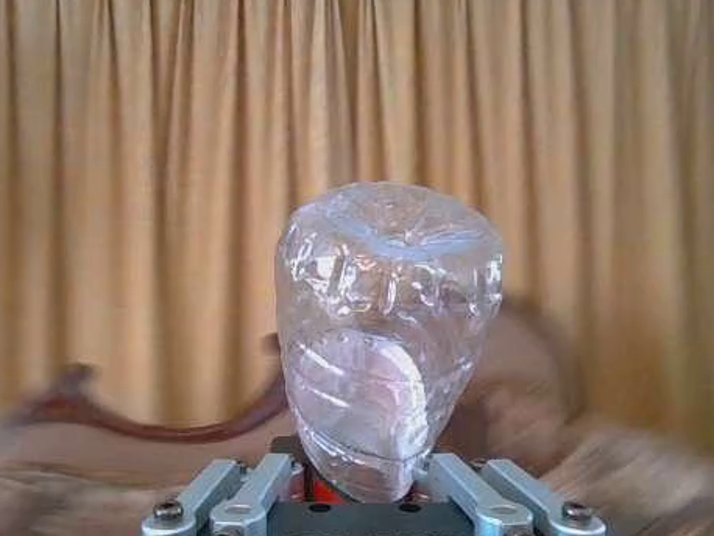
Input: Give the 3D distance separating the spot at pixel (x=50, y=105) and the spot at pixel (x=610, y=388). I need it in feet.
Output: 7.5 feet
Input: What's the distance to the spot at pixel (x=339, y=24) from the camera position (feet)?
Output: 7.4 feet
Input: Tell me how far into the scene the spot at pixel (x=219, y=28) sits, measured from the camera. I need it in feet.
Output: 7.4 feet
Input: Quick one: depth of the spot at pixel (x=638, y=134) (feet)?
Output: 7.6 feet
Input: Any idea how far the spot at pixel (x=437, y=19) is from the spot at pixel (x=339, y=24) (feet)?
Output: 1.2 feet
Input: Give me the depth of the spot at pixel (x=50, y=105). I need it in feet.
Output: 7.2 feet
